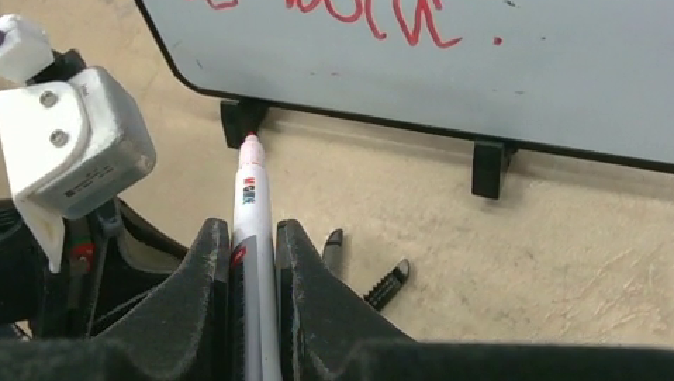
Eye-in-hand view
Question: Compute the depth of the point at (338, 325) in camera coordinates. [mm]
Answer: around 86 millimeters

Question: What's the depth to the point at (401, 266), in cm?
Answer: around 31.6 centimeters

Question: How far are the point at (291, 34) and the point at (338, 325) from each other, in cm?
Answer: around 23.9 centimeters

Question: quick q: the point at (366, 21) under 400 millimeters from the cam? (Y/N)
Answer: Y

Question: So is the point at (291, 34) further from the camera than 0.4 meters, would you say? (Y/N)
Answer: N

